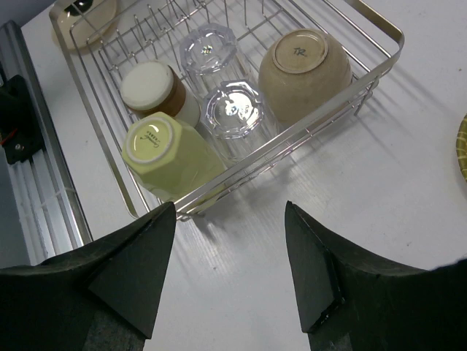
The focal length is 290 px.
Q: Does a leftward nudge carry the brown cup toward the centre or away from the centre of the image?
Options: away from the centre | toward the centre
A: away from the centre
Q: If you convert top-origin pixel y to y-up coordinates using y' = height - y, which has the smaller y', the pale green mug or the brown cup?
Options: the pale green mug | the brown cup
A: the pale green mug
Q: To crop the pale green mug out of the photo while keeping the brown cup, which edge should you trim from: bottom or top?
Options: top | bottom
A: bottom
Q: Gripper's trailing side when heading for the brown cup, camera view: right or left?
Options: right | left
A: right
